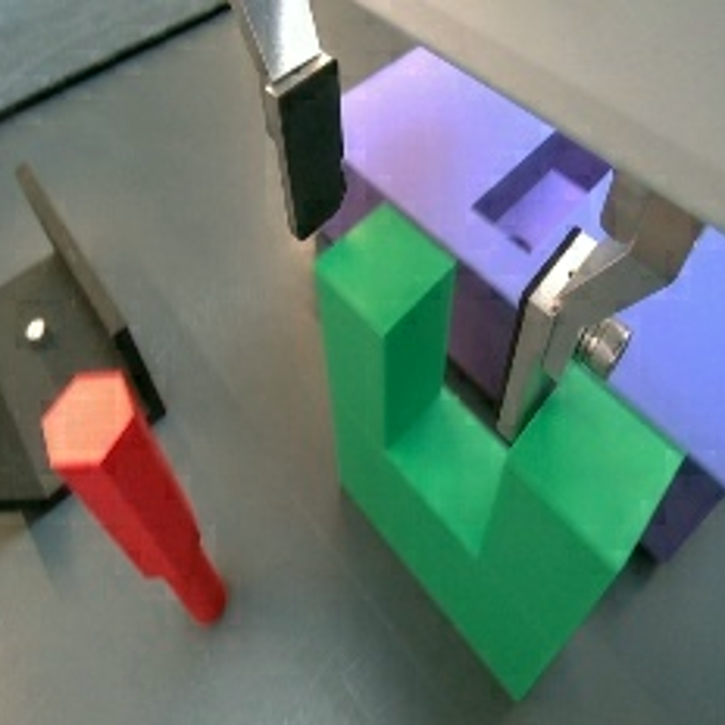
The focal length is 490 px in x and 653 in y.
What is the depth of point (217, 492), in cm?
22.1
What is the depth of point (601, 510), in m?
0.107
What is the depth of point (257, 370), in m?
0.252
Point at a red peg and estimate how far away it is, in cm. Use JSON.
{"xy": [129, 489], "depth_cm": 12.5}
